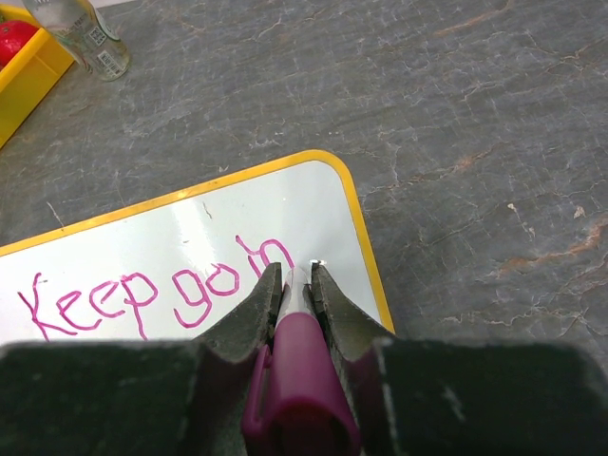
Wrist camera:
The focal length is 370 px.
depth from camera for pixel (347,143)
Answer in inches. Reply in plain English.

Pixel (347,143) is at a depth of 14.8 inches.

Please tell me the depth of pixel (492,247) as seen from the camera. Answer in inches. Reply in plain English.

Pixel (492,247) appears at a camera distance of 11.7 inches.

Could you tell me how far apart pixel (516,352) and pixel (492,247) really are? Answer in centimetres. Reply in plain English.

The straight-line distance between pixel (516,352) and pixel (492,247) is 29.5 centimetres.

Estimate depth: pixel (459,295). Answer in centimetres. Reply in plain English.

From the viewpoint of this photo, pixel (459,295) is 29.0 centimetres away.

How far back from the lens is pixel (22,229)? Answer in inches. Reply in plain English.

From the viewpoint of this photo, pixel (22,229) is 18.0 inches away.

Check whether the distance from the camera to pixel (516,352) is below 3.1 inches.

yes

